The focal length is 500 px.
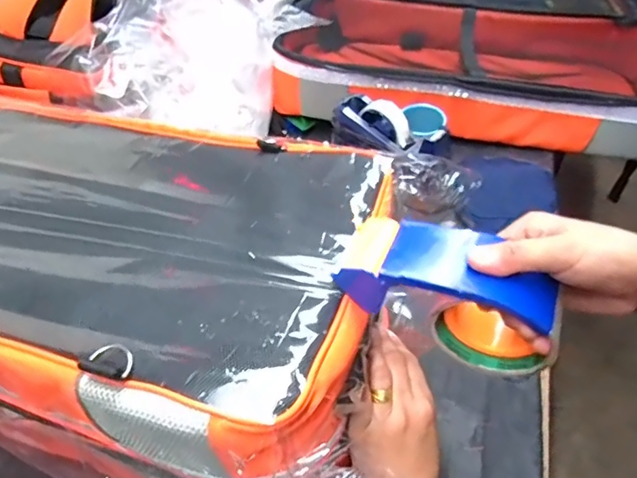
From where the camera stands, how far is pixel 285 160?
47.7 centimetres

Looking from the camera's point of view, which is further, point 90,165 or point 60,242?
point 90,165

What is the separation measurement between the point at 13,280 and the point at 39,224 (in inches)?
2.49

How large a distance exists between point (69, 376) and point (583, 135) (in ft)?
2.624

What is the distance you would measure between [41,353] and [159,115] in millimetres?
571

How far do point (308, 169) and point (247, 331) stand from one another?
186 millimetres

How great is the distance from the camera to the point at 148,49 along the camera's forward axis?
79.3cm

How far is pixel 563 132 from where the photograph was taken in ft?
2.651

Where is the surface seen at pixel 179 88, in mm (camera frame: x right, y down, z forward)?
(-246, -266, 878)

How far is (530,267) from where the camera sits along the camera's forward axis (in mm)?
308

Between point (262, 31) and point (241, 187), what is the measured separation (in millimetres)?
471

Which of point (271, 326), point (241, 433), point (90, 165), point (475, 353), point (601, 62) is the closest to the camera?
point (241, 433)

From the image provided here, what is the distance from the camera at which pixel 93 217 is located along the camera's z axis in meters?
0.417

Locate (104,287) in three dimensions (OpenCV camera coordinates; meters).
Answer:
(-0.154, 0.035, 0.359)

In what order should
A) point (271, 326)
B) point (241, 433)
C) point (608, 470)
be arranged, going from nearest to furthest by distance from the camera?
point (241, 433) < point (271, 326) < point (608, 470)

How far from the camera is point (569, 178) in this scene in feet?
5.756

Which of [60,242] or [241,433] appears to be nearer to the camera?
[241,433]

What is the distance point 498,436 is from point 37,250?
457 mm

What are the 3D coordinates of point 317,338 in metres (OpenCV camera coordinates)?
(-0.001, 0.066, 0.328)

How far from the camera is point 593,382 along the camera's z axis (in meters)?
1.324

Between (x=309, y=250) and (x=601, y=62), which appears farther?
(x=601, y=62)

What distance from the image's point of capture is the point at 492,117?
818 mm

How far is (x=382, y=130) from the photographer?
29.08 inches
